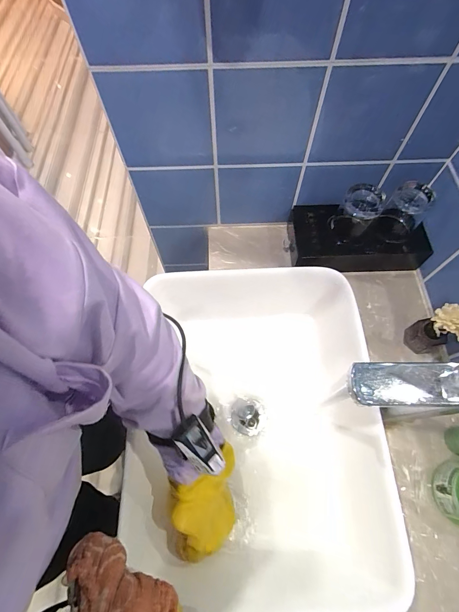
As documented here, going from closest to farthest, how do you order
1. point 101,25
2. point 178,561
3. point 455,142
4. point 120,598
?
point 120,598, point 101,25, point 178,561, point 455,142

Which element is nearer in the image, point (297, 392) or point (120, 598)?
point (120, 598)

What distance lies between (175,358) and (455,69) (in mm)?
510

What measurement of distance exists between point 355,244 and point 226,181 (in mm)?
305

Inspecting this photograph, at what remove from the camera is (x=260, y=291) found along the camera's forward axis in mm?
571

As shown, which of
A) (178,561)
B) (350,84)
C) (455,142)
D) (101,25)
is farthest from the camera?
(350,84)

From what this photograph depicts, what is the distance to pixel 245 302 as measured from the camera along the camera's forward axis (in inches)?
22.91

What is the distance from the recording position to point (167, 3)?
327mm

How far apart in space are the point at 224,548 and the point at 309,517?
0.134 m

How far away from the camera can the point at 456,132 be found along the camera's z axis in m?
0.477

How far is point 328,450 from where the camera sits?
0.487 meters

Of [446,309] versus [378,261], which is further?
[378,261]

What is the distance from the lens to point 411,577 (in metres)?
0.361

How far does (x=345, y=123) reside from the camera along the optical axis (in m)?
0.671

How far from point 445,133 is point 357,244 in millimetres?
205

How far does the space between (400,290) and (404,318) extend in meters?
0.061

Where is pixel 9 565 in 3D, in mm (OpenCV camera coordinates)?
(-129, 152, 180)

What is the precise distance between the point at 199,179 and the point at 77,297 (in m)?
0.408

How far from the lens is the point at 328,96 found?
63.4cm

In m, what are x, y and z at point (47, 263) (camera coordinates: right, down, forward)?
(-0.115, -0.027, 0.194)

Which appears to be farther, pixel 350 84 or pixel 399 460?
pixel 350 84

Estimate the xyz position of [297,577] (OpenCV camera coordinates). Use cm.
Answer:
(8.8, 35.4, 39.9)

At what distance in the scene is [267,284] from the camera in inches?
22.08
